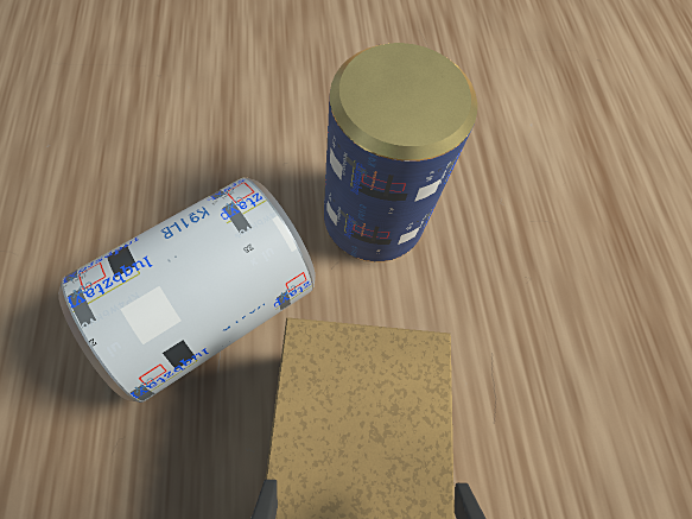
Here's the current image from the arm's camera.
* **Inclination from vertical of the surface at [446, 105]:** 90 degrees
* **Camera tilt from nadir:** 22 degrees
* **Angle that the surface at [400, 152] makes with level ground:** 46 degrees
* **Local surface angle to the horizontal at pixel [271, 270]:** 44 degrees
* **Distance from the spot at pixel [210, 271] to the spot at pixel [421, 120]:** 11.7 cm
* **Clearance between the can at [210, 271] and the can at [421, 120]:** 3.0 cm
